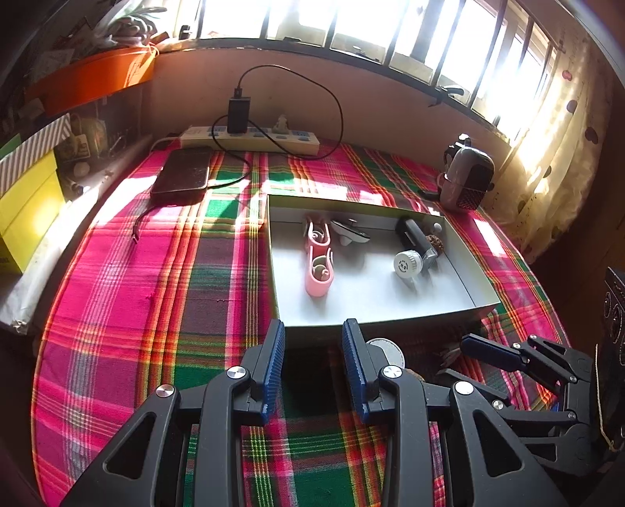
Prompt: How much more distant from the viewpoint is the power strip @ (250, 139) than the spot at pixel (415, 321)? Roughly is fine.
Response: 20 cm

Prompt: Give me the depth of the pink case @ (318, 257). Roughly is fine.
Response: 22 cm

Prompt: Need depth of the dark cylinder @ (411, 233) from the camera. Roughly is fine.
Response: 26 cm

Prompt: Which lies at a shorter distance from the camera: the dark phone-like slab @ (183, 171) or the white-capped bottle @ (408, 265)?
Response: the white-capped bottle

Prompt: Given 10 cm, is the spot at pixel (463, 261) nearer the camera than that?
Response: no

Prompt: Depth of the spot at pixel (136, 285) from the viewer? Roughly is fine.
Response: 17 cm

Prompt: Of the spot at pixel (448, 183) and the spot at pixel (267, 249), which has the smaller depth?
Response: the spot at pixel (267, 249)

